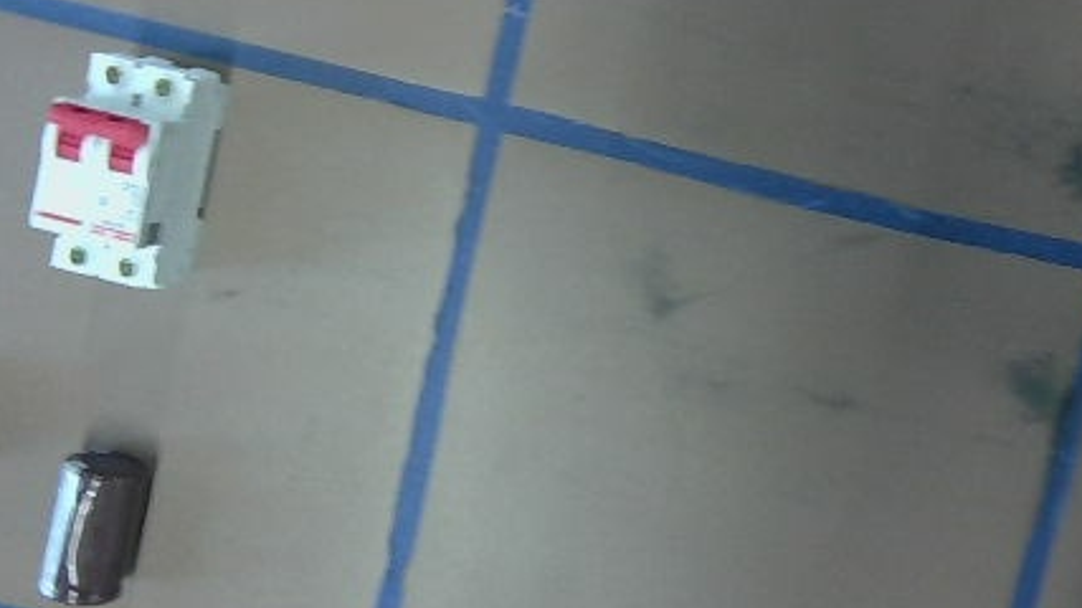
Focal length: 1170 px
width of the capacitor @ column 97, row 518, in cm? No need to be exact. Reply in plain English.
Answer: For the capacitor @ column 97, row 518, the width is 3 cm.
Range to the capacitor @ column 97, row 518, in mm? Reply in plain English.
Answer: Looking through the camera, the capacitor @ column 97, row 518 is about 447 mm away.
